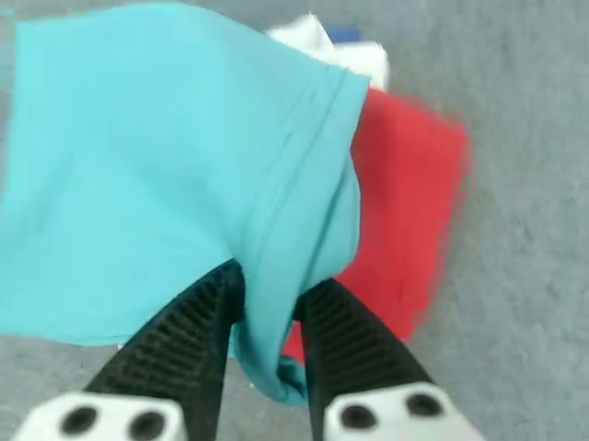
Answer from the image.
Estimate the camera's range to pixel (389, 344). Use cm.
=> 9.6 cm.
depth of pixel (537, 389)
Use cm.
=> 29.8 cm.
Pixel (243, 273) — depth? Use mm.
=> 129 mm.
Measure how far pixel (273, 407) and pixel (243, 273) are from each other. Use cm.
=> 17.4 cm.
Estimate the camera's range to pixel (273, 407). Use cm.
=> 26.8 cm.
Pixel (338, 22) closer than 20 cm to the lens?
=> No.
